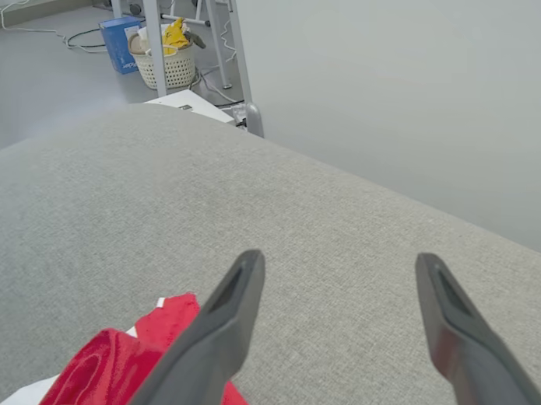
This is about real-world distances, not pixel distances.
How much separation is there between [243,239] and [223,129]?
257 millimetres

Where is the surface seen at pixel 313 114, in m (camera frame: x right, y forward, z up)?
(0.081, 0.723, 0.163)

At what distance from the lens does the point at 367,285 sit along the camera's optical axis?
29.1cm

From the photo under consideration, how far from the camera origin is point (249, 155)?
18.72 inches

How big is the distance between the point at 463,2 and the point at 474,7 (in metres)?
0.014

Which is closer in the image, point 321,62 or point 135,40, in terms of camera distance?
point 321,62

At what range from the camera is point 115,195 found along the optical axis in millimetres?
425

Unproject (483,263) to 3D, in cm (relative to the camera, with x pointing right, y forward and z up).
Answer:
(18.1, 30.5, -5.2)

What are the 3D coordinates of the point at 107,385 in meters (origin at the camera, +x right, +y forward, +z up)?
(-0.079, 0.194, -0.090)

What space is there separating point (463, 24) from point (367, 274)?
0.336 metres

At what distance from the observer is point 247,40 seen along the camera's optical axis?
783 mm

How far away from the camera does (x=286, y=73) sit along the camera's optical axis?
734 mm

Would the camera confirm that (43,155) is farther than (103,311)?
Yes

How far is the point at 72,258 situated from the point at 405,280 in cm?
28.5

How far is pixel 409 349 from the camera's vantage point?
0.244 m

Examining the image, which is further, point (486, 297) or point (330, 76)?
point (330, 76)

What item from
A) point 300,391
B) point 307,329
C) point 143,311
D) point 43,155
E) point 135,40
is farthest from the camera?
point 135,40

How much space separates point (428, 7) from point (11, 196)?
52.7 centimetres

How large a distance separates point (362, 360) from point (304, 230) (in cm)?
13.6

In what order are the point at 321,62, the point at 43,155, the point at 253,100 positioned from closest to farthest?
the point at 43,155
the point at 321,62
the point at 253,100

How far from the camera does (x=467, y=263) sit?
1.001 feet

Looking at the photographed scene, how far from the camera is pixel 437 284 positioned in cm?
8.9

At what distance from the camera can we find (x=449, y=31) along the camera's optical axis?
452mm
